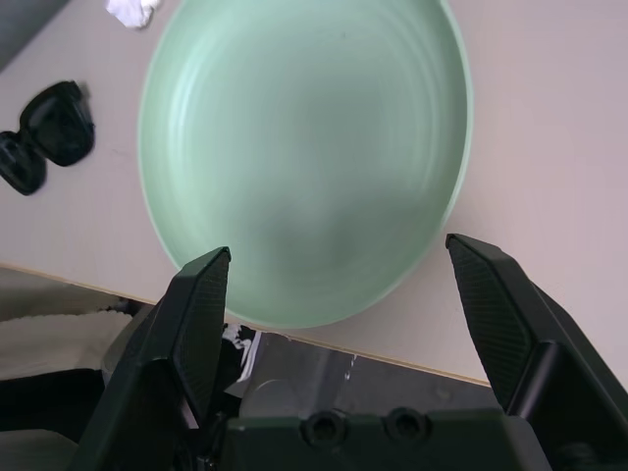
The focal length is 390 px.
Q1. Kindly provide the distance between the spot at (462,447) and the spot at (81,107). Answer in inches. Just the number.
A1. 14.0

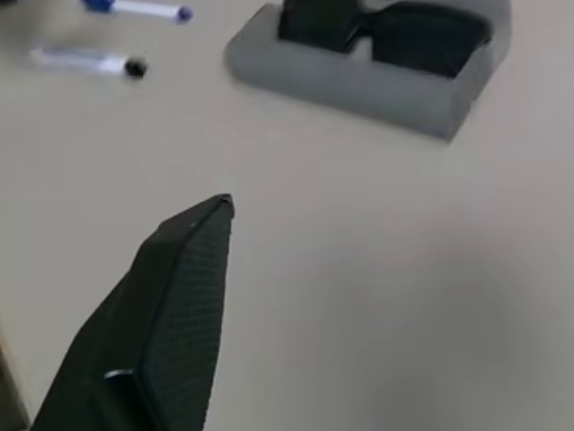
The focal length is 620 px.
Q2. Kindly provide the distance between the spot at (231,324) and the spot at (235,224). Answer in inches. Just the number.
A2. 2.3

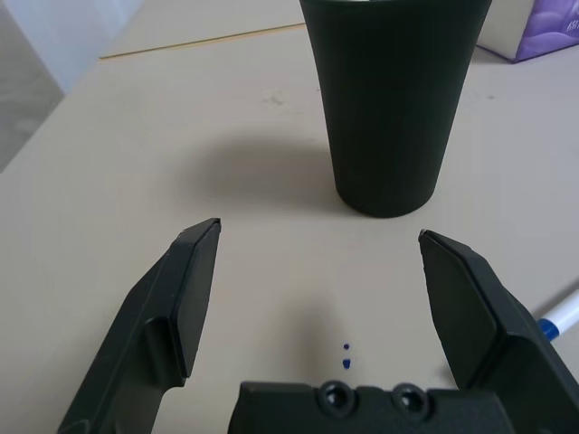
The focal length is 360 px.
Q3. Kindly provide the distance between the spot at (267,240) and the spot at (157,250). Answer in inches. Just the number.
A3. 3.1

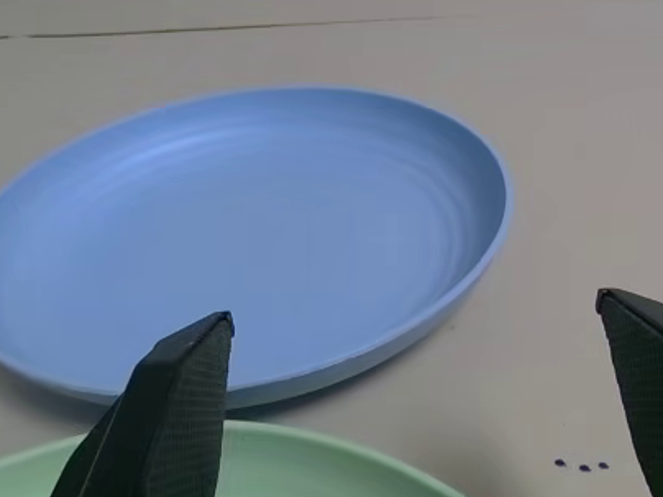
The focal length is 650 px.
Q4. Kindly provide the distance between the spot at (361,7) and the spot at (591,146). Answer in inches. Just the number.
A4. 9.4

